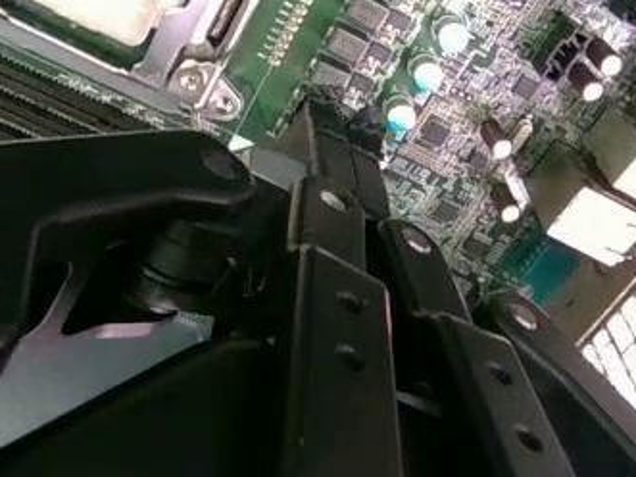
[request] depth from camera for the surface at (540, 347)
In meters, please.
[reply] 0.11
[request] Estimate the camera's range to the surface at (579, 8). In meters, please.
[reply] 0.20
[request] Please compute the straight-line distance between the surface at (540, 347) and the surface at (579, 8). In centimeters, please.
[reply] 12
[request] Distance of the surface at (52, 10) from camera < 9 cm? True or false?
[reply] false
